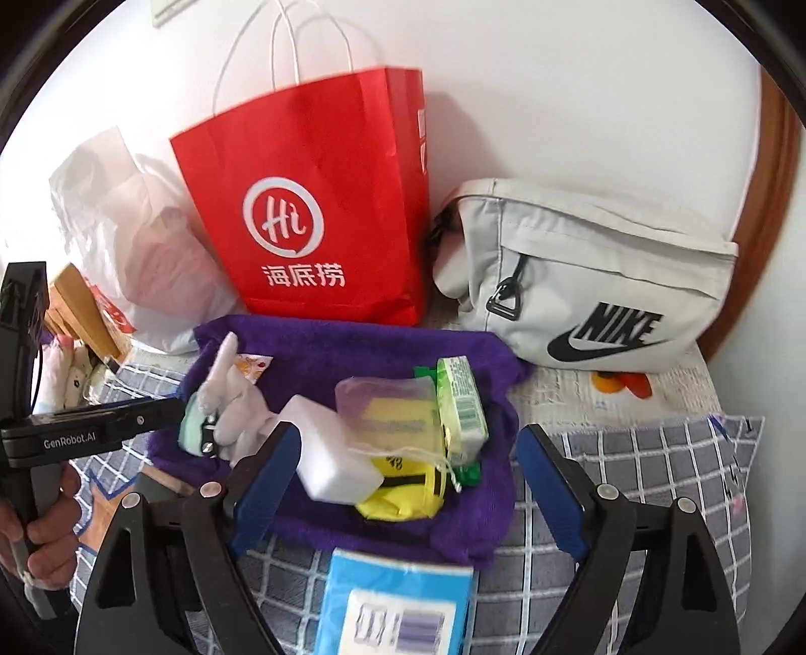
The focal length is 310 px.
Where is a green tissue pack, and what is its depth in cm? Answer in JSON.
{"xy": [461, 403], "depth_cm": 22.0}
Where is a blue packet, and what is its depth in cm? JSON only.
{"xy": [398, 605], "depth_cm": 13.3}
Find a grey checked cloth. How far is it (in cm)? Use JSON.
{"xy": [630, 479], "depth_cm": 21.6}
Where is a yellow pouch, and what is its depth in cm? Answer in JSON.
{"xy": [403, 484], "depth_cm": 21.8}
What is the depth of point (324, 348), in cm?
33.3
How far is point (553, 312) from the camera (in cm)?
25.7
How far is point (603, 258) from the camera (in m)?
0.223
